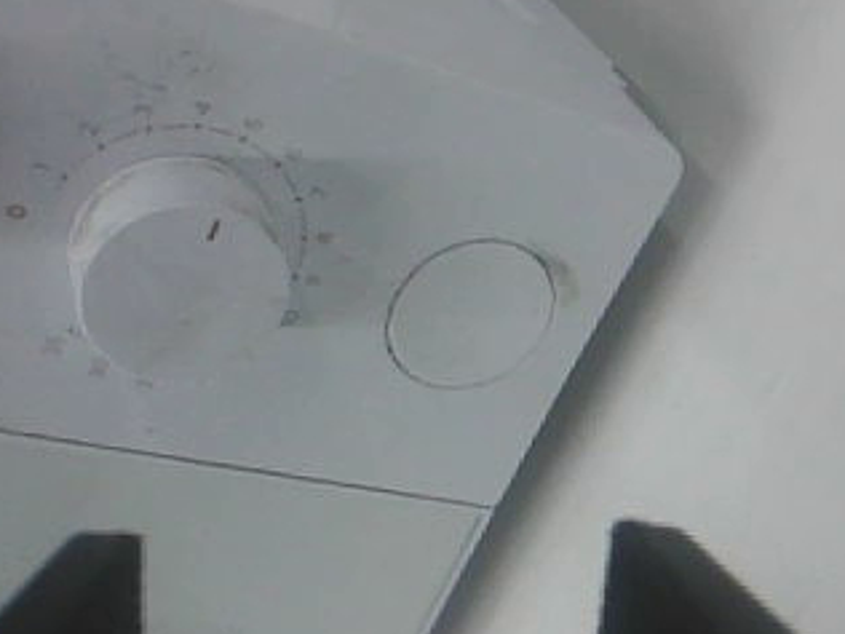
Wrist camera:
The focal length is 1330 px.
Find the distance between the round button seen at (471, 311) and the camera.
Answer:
It's roughly 26.3 cm from the lens.
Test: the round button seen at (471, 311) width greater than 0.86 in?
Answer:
Yes
